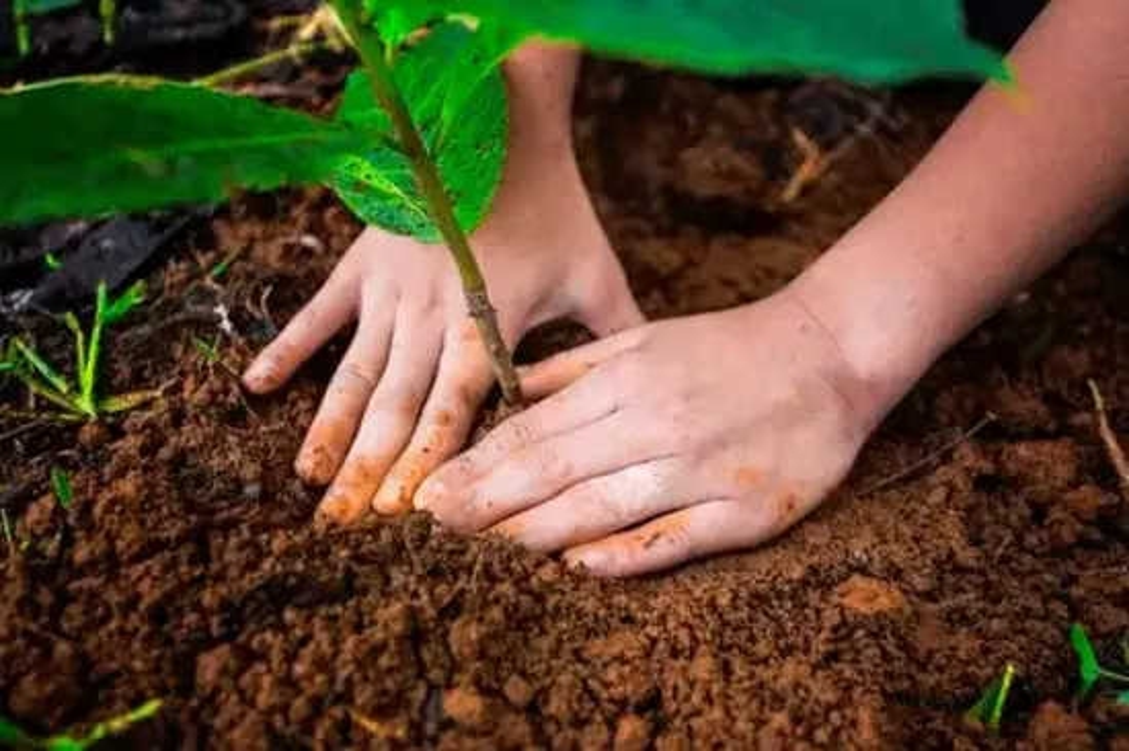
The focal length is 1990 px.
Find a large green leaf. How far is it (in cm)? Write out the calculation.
Position in the image: (446, 128)
Endpoints: (386, 228), (481, 31)
Size in the image = sqrt((481 - 386)**2 + (228 - 31)**2) = 219 px
Physical size ~ 7.5 cm
Distance from the camera = focal length * physical size / size in the image = 1990 * 7.5 / 219 = 68.2 cm
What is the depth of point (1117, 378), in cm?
80.9
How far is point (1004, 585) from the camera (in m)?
0.711
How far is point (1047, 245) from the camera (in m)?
0.755
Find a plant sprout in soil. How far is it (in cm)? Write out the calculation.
Position in the image: (994, 698)
Endpoints: (982, 721), (1013, 665)
Size in the image = sqrt((1013 - 982)**2 + (721 - 665)**2) = 64 px
Physical size ~ 2.1 cm
Distance from the camera = focal length * physical size / size in the image = 1990 * 2.1 / 64 = 65.3 cm
